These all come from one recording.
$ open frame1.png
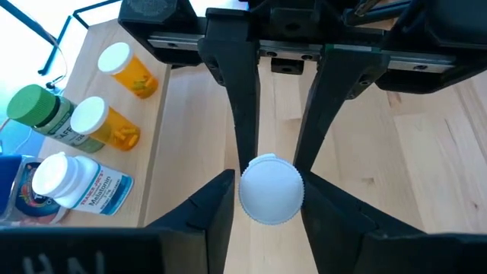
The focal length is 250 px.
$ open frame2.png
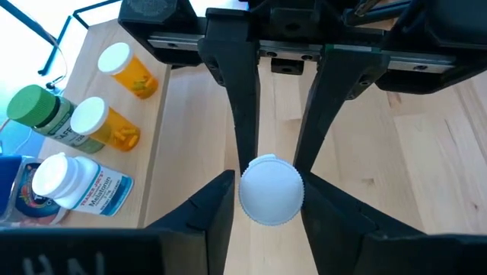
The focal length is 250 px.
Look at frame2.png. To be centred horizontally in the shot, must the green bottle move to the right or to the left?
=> right
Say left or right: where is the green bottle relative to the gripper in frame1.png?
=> left
